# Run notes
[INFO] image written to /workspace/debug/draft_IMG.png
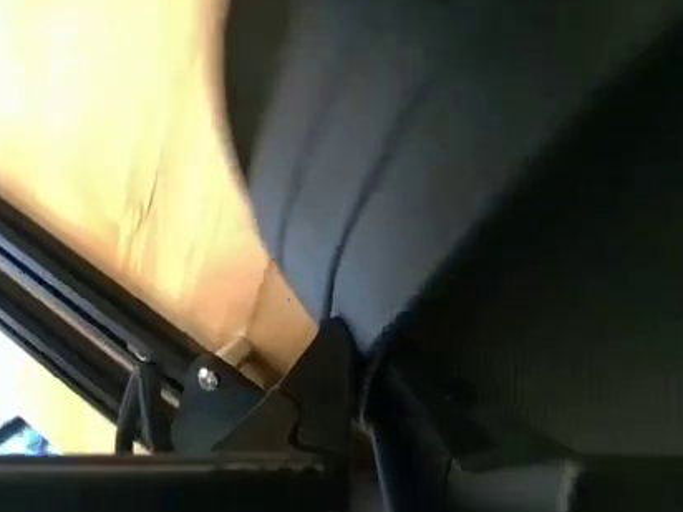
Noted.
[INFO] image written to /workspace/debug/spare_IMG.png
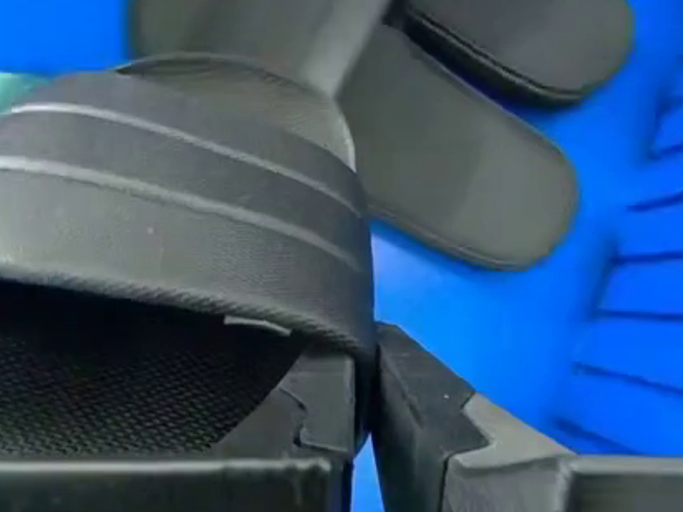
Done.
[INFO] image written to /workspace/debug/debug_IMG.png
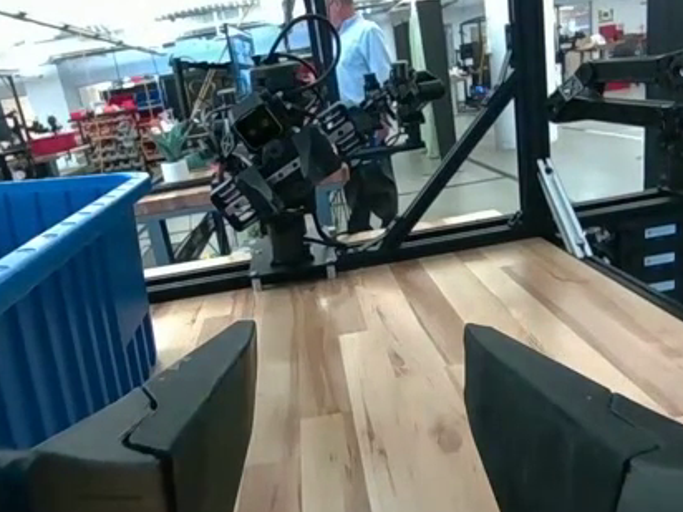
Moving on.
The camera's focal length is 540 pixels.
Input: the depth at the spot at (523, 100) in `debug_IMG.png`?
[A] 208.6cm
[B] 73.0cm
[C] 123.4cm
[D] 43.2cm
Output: B
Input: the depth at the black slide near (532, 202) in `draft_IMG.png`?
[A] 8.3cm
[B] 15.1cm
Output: B
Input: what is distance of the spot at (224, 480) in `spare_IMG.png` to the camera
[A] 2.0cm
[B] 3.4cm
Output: B
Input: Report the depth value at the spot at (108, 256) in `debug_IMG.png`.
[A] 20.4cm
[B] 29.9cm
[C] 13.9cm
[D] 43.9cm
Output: D
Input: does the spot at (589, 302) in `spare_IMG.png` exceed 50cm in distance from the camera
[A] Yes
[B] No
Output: B
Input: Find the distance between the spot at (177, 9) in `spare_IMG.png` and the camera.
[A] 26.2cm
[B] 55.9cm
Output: A
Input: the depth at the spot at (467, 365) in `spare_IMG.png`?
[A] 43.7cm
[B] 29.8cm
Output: B
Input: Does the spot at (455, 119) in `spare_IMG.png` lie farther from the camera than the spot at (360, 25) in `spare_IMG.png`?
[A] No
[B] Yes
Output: B
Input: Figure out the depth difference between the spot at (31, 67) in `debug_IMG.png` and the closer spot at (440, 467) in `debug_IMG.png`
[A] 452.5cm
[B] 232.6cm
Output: A
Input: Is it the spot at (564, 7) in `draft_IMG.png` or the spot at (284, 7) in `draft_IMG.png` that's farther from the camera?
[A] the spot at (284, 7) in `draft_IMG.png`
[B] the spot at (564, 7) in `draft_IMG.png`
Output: A
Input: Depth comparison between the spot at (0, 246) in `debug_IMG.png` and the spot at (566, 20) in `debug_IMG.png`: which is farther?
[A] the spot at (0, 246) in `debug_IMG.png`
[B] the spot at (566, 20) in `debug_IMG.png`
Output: B
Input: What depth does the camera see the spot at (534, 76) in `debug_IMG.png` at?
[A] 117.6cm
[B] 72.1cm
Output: B
